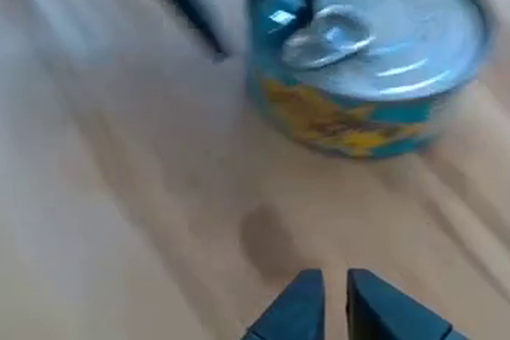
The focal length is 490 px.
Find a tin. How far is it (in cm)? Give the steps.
Location: (356, 100)
Edges: (250, 44), (489, 44)
Size in the image = 489 - 250 = 239 px
Real size ≈ 8.0 cm
Distance = focal length * real size / size in the image = 490 * 8.0 / 239 = 16.4 cm
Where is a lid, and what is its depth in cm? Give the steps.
Location: (413, 2)
Edges: (320, 5), (484, 48)
Size in the image = sqrt((484 - 320)^2 + (48 - 5)^2) = 170 px
Real size ≈ 5.7 cm
Distance = focal length * real size / size in the image = 490 * 5.7 / 170 = 16.4 cm
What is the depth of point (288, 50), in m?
0.158
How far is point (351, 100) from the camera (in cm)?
15.1
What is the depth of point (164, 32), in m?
0.201
